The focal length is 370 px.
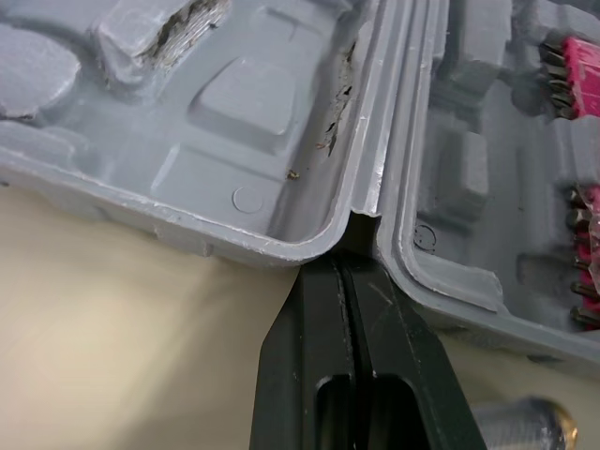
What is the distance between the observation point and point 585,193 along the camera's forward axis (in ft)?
0.364

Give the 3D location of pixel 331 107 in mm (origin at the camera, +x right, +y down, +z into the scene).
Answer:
(9, -35, 114)

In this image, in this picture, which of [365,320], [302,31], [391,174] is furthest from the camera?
[302,31]

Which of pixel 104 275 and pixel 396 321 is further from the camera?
pixel 104 275

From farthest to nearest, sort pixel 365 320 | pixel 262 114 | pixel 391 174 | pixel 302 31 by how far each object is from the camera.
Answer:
pixel 302 31
pixel 262 114
pixel 391 174
pixel 365 320

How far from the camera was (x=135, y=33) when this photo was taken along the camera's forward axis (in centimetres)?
9.7

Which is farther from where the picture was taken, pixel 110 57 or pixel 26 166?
pixel 110 57

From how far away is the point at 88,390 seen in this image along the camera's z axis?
0.269 ft

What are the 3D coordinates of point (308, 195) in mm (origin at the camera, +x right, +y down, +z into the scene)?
(2, -7, 98)

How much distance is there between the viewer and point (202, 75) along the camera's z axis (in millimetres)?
113

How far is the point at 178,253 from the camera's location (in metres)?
0.092

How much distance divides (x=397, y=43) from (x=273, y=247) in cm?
7.1

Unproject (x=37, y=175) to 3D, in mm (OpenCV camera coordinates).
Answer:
(-53, -9, 73)

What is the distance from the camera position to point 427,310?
0.079 meters

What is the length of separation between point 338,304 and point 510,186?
89mm

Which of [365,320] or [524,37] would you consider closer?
[365,320]

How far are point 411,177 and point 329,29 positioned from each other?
8.0 cm

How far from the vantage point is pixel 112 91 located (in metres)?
0.101

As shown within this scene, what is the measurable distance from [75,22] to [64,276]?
65mm

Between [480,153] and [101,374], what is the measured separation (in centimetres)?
12.1

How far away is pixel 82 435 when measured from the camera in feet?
0.258

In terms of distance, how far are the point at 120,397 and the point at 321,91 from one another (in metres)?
0.103

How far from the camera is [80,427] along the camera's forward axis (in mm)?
79
